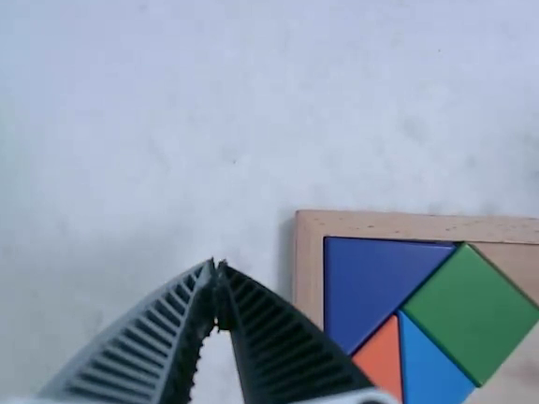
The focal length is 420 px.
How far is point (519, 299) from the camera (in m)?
0.135
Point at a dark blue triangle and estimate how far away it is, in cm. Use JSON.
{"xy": [366, 284], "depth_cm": 13.7}
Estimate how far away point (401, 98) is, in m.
0.167
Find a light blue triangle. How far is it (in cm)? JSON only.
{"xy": [431, 372], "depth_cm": 12.9}
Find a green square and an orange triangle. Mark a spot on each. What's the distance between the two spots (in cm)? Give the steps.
Green square: pixel (469, 312), depth ≈ 13.3 cm
Orange triangle: pixel (380, 358), depth ≈ 13.1 cm
Gap across the image ≈ 3.1 cm
Depth gap = 13.3 - 13.1 = 0.2 cm
Total distance = sqrt(gap across the image^2 + depth gap^2) = sqrt(3.1^2 + 0.2^2) = 3.1 cm
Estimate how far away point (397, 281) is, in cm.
13.7
